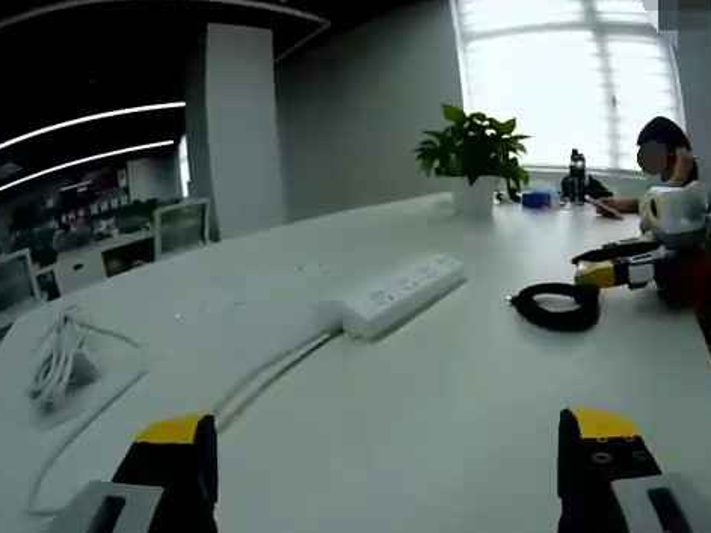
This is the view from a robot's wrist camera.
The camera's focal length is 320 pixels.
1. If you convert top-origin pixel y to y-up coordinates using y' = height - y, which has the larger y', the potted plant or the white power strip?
the potted plant
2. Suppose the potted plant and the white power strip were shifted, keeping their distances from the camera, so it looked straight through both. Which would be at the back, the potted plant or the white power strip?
the potted plant
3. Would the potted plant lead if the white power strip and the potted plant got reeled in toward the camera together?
no
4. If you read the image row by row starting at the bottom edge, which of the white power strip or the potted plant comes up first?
the white power strip
